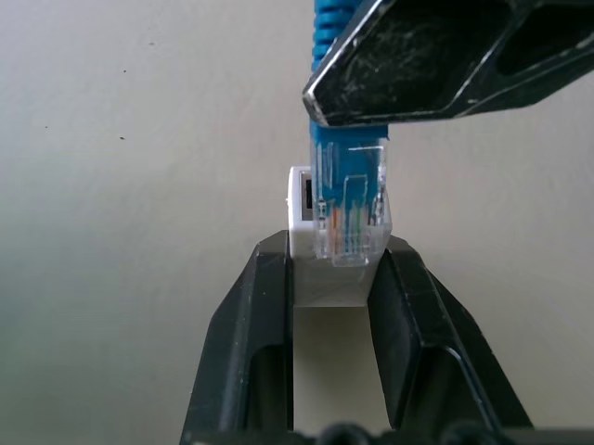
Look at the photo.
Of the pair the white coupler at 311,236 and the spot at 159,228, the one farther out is the spot at 159,228.
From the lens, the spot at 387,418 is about 8 centimetres away.
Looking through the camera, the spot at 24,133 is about 12 centimetres away.
